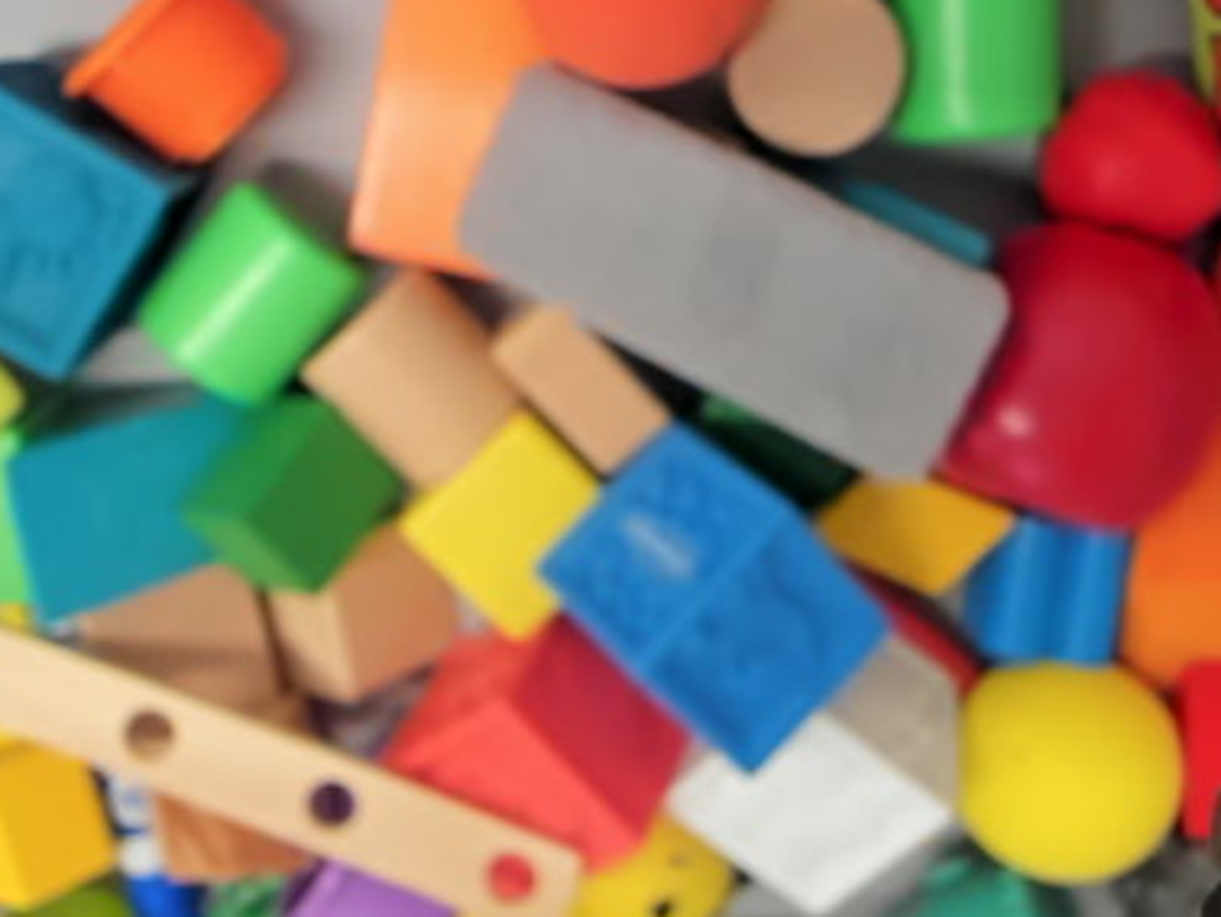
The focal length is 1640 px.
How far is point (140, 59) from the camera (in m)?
0.390
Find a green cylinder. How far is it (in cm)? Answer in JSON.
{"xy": [976, 8], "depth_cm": 40.0}
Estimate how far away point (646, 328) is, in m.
0.389
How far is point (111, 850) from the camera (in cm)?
46.0
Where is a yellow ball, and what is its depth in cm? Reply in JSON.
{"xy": [1070, 753], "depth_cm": 43.6}
